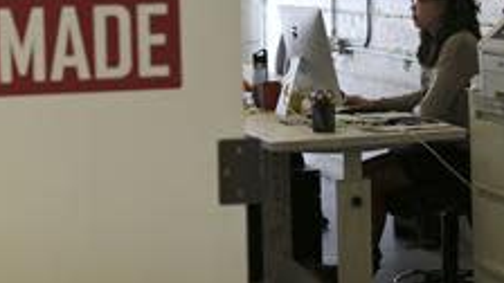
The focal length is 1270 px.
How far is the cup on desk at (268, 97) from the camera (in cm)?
473.4
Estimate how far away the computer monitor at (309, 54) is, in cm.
449.4
